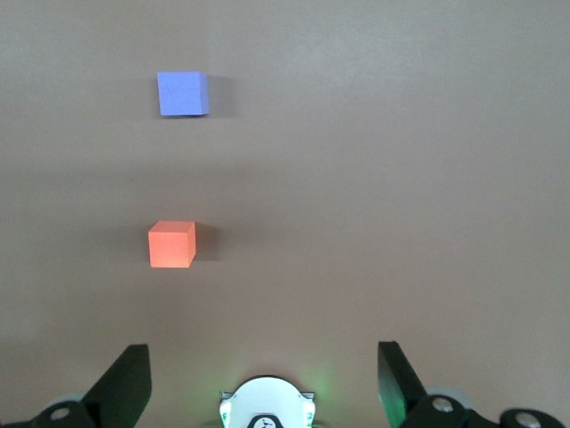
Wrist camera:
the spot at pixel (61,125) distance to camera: 62.7 centimeters.
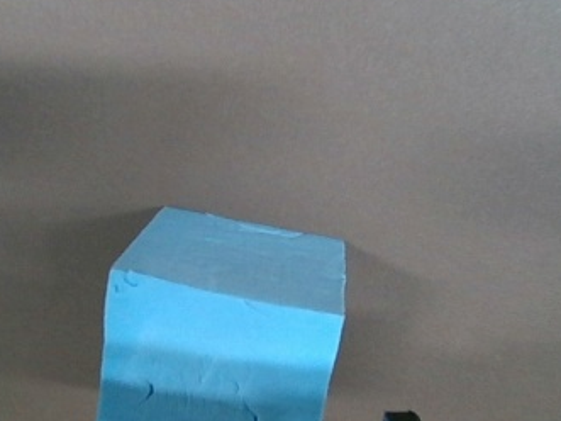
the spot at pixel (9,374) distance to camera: 23.5 centimeters.
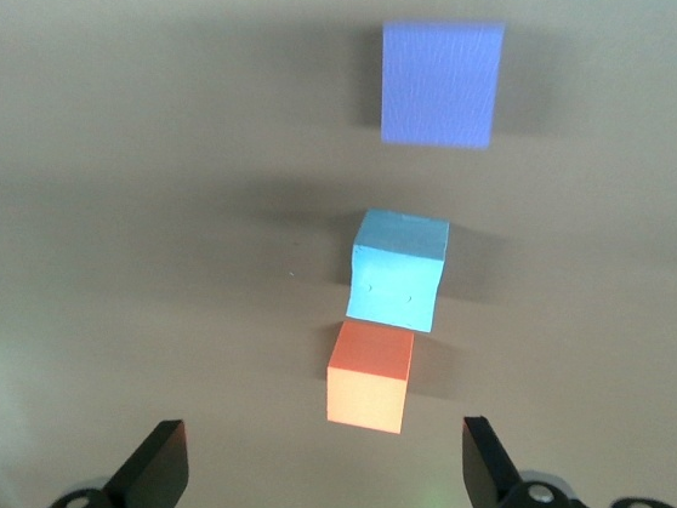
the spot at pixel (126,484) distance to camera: 11.5 centimeters.
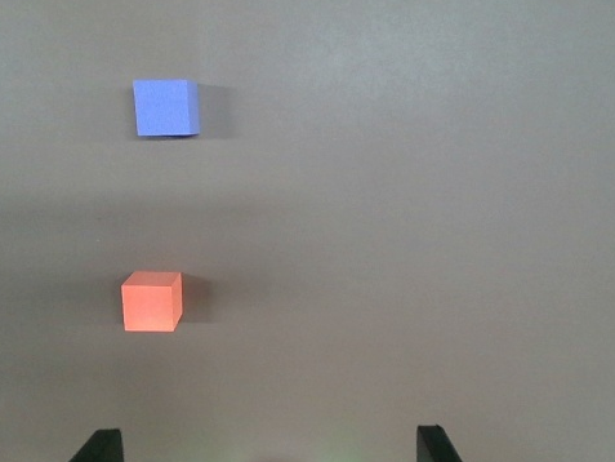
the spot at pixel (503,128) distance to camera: 63.5 centimeters.
